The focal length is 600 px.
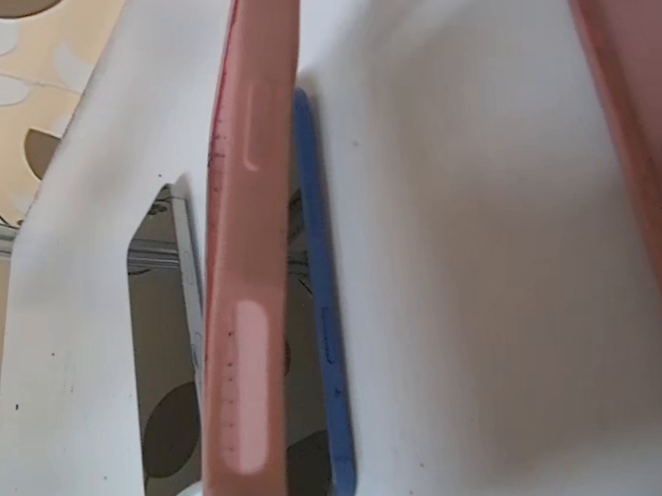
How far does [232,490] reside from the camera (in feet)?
0.236

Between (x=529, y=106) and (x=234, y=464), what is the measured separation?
0.390 ft

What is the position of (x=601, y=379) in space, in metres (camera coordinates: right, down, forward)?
(0.054, 0.025, 0.135)

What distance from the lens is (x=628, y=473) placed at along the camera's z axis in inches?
5.07

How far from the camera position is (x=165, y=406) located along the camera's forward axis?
28.4cm

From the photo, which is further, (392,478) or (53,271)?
(53,271)

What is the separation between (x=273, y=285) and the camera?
8.3cm

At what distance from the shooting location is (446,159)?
0.177m

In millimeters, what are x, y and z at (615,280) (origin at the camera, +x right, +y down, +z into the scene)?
(57, 6, 136)

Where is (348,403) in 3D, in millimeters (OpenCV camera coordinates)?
(4, 45, 192)

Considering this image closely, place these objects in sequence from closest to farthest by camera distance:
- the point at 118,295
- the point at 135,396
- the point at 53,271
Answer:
the point at 135,396 < the point at 118,295 < the point at 53,271

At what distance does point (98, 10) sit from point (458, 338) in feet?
1.620

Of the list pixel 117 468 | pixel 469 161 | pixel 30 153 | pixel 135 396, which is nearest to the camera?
pixel 469 161

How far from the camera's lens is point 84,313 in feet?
1.439

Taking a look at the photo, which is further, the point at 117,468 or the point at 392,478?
the point at 117,468

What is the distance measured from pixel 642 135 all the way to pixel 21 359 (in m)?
0.632

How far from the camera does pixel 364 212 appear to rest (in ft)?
0.659

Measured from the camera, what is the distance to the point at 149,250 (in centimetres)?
32.4

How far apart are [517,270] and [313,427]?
78 mm

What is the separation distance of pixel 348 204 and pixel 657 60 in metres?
0.097

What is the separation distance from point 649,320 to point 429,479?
0.067 m

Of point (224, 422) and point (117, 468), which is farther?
point (117, 468)

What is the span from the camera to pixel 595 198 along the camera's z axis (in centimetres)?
14.2
